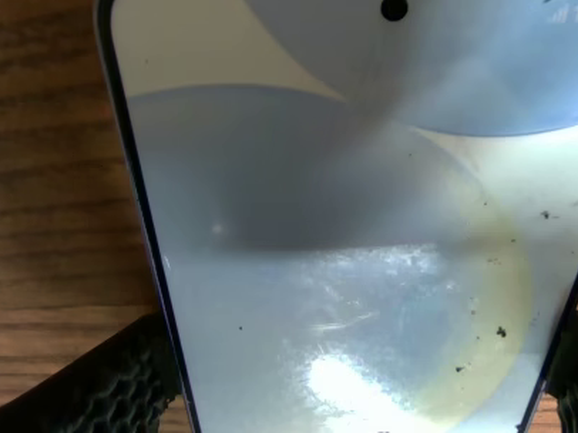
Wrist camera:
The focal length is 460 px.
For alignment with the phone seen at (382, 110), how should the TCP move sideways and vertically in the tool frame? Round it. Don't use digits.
one centimetre to the right and five centimetres up
